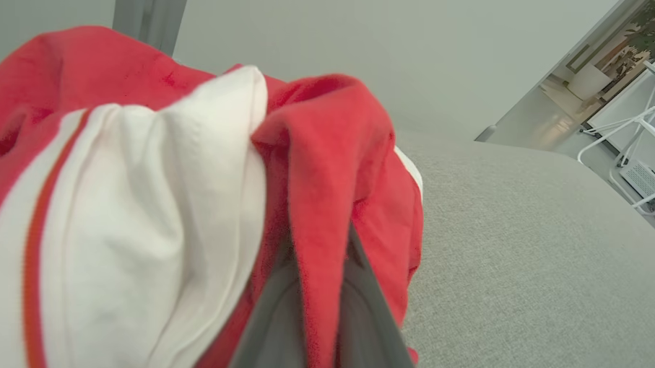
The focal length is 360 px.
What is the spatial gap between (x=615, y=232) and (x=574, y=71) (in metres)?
4.346

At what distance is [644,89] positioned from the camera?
286.9 cm

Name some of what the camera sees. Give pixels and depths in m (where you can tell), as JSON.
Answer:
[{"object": "seat", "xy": [531, 286], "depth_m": 0.303}, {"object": "clothing", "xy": [98, 250]}]

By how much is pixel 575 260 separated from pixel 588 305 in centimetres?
6.9

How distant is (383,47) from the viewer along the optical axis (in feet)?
2.156

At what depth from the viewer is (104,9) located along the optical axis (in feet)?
1.336

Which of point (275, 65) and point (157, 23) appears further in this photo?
point (275, 65)

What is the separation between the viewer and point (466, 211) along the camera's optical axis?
347mm

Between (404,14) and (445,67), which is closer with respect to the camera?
(404,14)

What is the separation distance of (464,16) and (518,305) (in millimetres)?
596

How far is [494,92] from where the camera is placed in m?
0.950

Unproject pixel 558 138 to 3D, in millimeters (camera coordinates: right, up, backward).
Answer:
(1822, 362, -2864)

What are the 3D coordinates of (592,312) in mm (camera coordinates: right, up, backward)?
(237, -115, -322)

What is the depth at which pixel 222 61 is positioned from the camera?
0.531 metres

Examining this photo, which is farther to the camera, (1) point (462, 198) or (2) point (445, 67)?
(2) point (445, 67)

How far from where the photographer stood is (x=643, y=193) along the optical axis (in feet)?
8.648

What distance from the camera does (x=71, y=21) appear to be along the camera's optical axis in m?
0.400

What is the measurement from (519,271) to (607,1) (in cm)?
90.3
